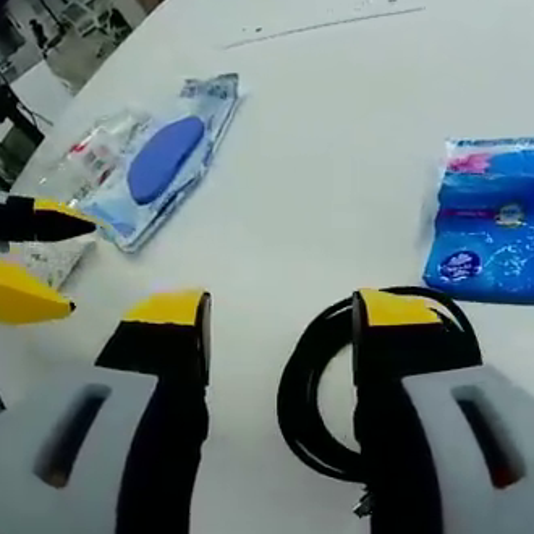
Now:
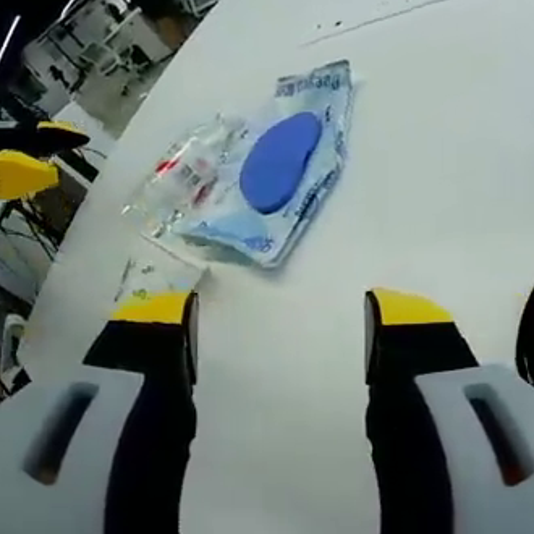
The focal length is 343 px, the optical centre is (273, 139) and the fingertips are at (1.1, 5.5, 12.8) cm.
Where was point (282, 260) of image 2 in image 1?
[138, 247]
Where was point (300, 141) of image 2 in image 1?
[181, 144]
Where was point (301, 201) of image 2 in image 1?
[163, 200]
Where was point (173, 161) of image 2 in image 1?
[82, 145]
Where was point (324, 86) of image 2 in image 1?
[214, 95]
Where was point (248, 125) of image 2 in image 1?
[151, 120]
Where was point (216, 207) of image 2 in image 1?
[107, 191]
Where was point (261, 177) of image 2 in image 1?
[144, 171]
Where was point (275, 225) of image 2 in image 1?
[142, 216]
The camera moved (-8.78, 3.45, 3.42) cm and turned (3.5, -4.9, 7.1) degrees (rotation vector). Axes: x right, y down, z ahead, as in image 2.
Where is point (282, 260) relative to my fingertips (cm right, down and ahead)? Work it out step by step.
In image 1: (138, 247)
Lens distortion: too large to triangulate
Depth ≈ 24.2 cm
Right of the camera ≈ 0.6 cm
Down from the camera ≈ 8.9 cm
Offset = (right, down, depth) − fingertips = (0.6, 8.9, 24.2) − (1.1, 5.5, 12.8) = (-0.5, 3.4, 11.4) cm
Between the fingers? no
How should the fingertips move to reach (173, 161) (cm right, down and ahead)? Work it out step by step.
In image 1: (82, 145)
Lens distortion: too large to triangulate
Depth ≈ 34.3 cm
Right of the camera ≈ -10.3 cm
Down from the camera ≈ 2.2 cm
Offset = (right, down, depth) − fingertips = (-10.3, 2.2, 34.3) − (1.1, 5.5, 12.8) = (-11.4, -3.3, 21.5) cm
Between the fingers? no
